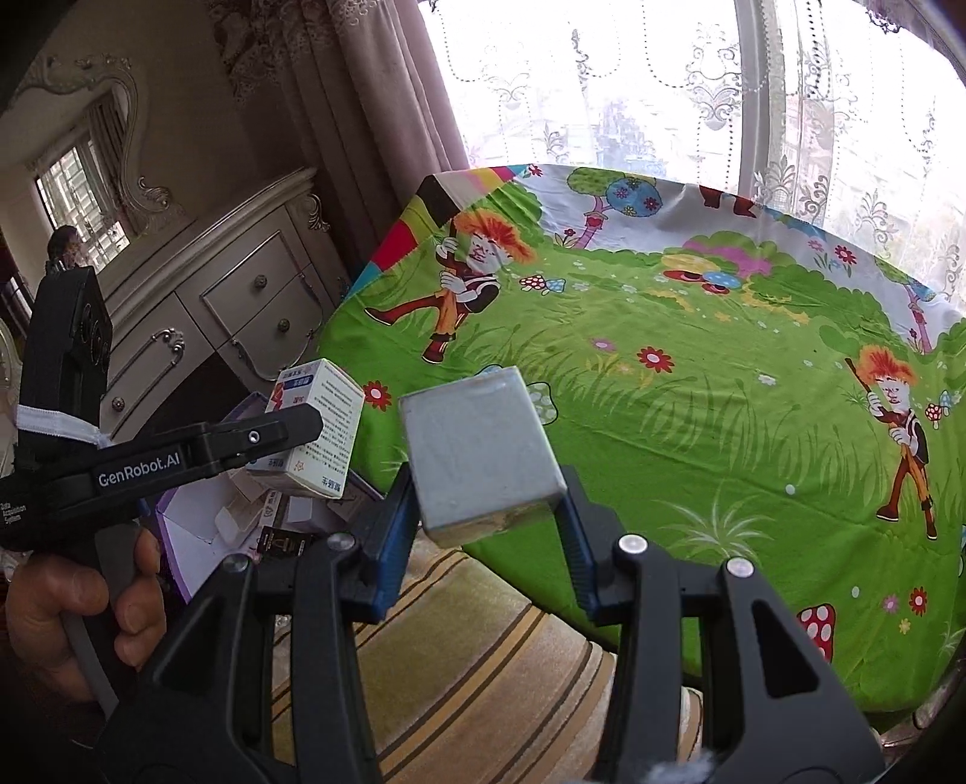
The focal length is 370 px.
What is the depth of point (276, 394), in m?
0.185
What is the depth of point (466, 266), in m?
0.494
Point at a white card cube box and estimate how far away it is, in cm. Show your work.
Pixel: (484, 467)
Endpoints: (412, 476), (546, 437)
Size in the image = √((546 − 412)² + (476 − 437)²) = 140 px
Physical size ≈ 4.1 cm
Depth = focal length × physical size ÷ size in the image = 370 × 4.1 ÷ 140 = 10.8 cm
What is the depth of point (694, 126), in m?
0.482
